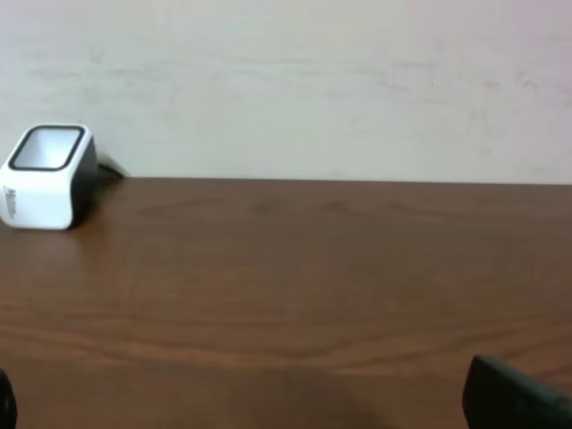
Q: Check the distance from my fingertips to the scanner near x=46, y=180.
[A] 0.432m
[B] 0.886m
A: A
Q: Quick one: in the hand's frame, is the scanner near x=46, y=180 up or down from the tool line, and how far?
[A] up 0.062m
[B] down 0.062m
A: B
